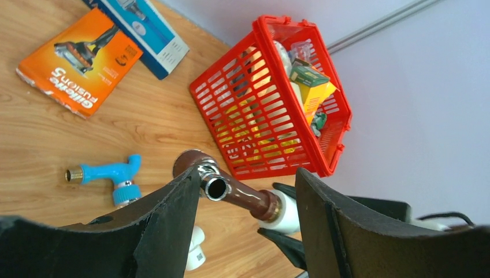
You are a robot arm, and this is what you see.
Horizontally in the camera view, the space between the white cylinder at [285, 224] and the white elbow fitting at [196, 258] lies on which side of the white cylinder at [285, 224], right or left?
left

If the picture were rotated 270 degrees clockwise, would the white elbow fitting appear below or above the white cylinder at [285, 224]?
below

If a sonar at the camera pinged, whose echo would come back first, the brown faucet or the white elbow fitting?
the brown faucet

